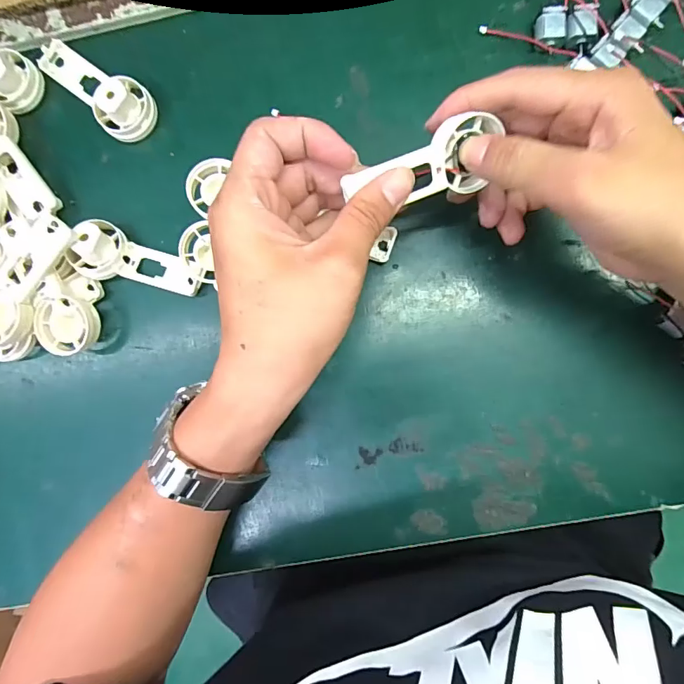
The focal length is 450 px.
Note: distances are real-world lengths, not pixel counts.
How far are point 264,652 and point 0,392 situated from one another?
25.9 cm

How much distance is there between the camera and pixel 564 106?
0.210 m

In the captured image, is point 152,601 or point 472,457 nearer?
point 152,601

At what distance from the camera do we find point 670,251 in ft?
0.633

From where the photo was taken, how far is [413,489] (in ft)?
0.995

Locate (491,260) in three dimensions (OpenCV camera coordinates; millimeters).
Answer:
(102, -55, 304)

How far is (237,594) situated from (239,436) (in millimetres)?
363

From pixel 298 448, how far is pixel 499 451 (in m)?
0.137

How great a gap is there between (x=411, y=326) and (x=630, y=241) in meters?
0.141

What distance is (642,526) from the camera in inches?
16.19

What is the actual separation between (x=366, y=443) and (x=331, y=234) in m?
0.156

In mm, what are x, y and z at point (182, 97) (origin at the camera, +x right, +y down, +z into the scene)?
(-116, -178, 324)

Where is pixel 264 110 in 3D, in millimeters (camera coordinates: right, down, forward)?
(-55, -164, 316)

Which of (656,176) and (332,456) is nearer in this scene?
(656,176)

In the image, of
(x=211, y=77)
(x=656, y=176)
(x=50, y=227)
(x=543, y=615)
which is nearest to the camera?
(x=656, y=176)

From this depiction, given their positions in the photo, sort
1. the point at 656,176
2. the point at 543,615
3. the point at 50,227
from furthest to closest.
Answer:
the point at 50,227 > the point at 543,615 > the point at 656,176

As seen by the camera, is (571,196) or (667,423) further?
(667,423)

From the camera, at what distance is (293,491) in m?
0.307

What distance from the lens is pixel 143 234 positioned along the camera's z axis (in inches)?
12.50

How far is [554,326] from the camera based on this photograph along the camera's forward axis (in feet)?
0.982

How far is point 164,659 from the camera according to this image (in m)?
0.268

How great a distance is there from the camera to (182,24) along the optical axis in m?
0.324

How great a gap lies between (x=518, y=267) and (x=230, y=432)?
0.217 m
